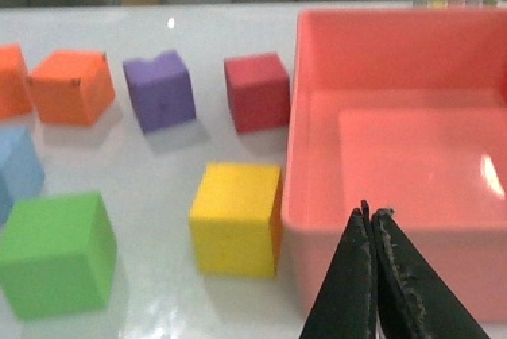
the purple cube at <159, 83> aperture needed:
6.1 centimetres
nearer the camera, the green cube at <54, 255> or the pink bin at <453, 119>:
the green cube
